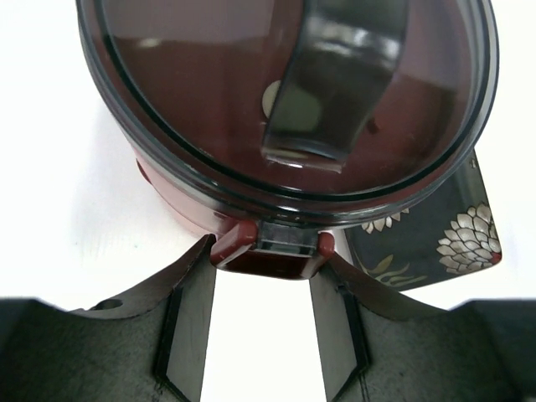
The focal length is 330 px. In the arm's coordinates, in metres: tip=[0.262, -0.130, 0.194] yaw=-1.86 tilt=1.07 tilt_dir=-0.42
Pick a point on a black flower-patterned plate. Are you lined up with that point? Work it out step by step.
Black flower-patterned plate: pixel (444, 239)
Spot straight below the gripper: (265, 246)
Offset right in the image ≈ 0.254 m
Offset up in the image ≈ 0.026 m
Image right, in the arm's axes = (cos(yaw), sin(yaw)) = (cos(-1.86), sin(-1.86)) = (-0.285, -0.958)
Image up, in the arm's axes = (-sin(yaw), cos(yaw)) = (0.958, -0.285)
Move = offset right × image right + offset up × image up = 0.254 × (-0.285, -0.958) + 0.026 × (0.958, -0.285) = (-0.047, -0.251) m
New position = tip + move = (0.262, -0.130) + (-0.047, -0.251) = (0.215, -0.381) m
Distance to move = √((-0.047)² + (-0.251)²) = 0.255 m
Lined up (within 0.02 m)? 0.255 ≥ 0.02, so no
